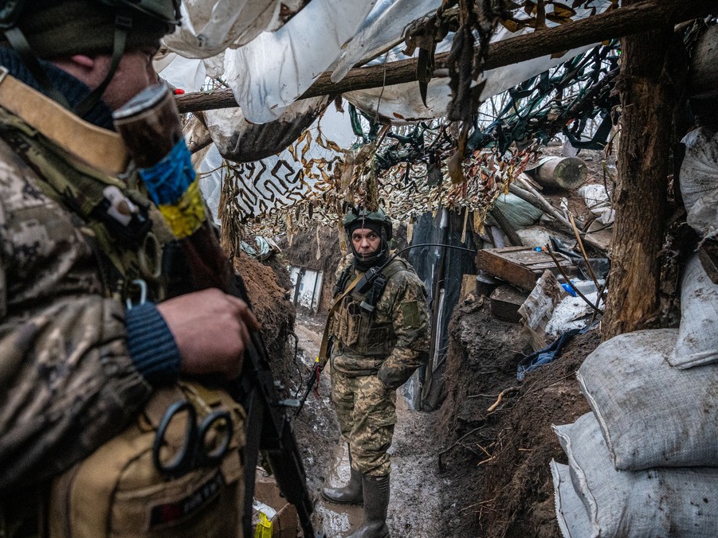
The physical length of the assault rifle at (367, 306) comes to roughly 0.92 metres.
Of the wooden plank at (519, 265) and the rubber boot at (347, 489), nearest the camera position is the rubber boot.
